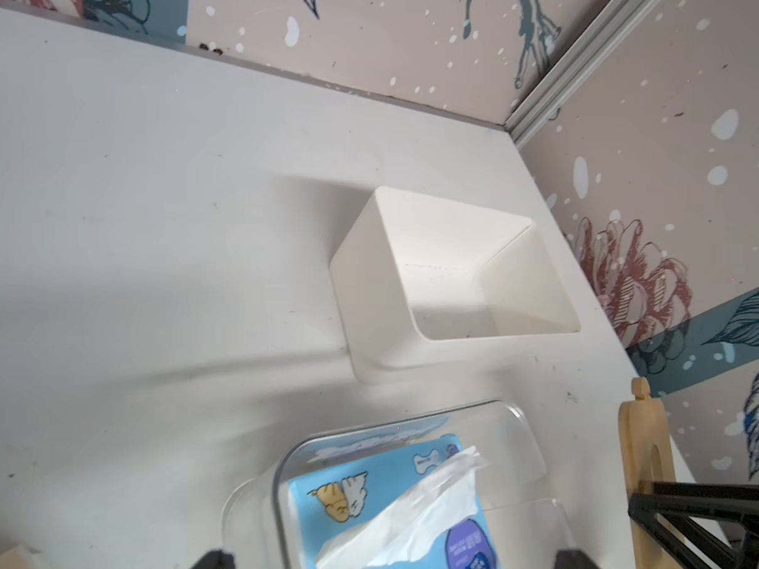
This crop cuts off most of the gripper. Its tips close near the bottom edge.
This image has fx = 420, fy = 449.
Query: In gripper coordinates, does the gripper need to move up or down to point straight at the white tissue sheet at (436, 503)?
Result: down
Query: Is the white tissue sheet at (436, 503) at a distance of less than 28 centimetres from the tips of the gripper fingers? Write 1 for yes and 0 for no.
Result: 1
